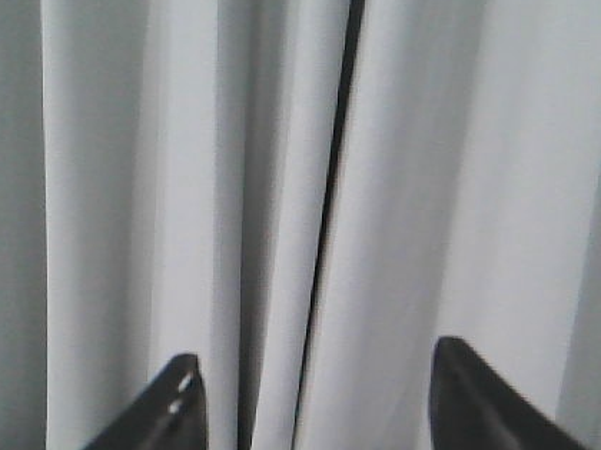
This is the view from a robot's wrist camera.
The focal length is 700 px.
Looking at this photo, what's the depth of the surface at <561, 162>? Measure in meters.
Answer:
Roughly 0.596 meters from the viewpoint.
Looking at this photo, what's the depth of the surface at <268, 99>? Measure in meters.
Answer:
Roughly 0.613 meters from the viewpoint.
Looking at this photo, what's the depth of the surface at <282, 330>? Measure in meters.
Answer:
Roughly 0.643 meters from the viewpoint.
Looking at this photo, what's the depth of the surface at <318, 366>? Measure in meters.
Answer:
Roughly 0.649 meters from the viewpoint.
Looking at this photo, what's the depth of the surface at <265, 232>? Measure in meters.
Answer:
Roughly 0.645 meters from the viewpoint.
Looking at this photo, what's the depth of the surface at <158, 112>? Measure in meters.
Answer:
Roughly 0.624 meters from the viewpoint.
